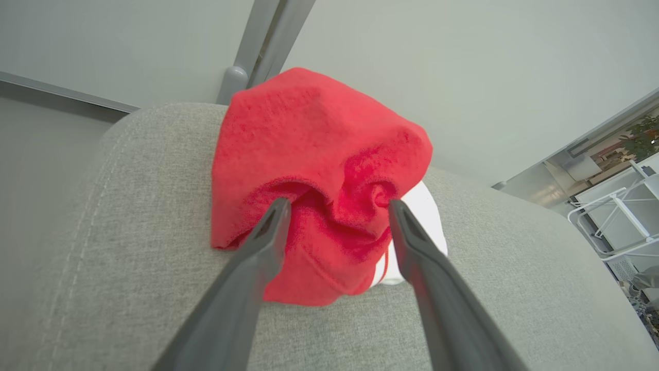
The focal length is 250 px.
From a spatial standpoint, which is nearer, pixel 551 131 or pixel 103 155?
pixel 103 155

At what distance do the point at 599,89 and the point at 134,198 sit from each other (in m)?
0.972

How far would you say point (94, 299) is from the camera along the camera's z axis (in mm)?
99

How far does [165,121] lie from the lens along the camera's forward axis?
0.525ft

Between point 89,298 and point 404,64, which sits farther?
point 404,64

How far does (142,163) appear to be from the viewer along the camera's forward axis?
137mm

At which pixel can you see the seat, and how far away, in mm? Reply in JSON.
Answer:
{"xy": [129, 232], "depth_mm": 116}

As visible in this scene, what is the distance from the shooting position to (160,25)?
361mm

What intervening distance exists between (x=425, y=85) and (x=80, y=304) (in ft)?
1.934

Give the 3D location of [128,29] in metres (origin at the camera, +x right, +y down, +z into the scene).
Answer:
(-0.292, -0.226, 0.356)

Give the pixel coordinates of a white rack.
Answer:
[617, 217]

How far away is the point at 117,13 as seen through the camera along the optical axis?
337 millimetres

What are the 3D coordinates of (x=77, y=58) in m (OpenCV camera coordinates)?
(-0.389, -0.194, 0.371)

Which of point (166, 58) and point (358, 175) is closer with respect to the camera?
point (358, 175)

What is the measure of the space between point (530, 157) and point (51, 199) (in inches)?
47.12

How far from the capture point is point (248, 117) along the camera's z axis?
0.412ft

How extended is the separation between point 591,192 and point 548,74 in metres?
2.684

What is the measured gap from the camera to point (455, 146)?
0.709 metres

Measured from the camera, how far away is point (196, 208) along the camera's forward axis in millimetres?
132
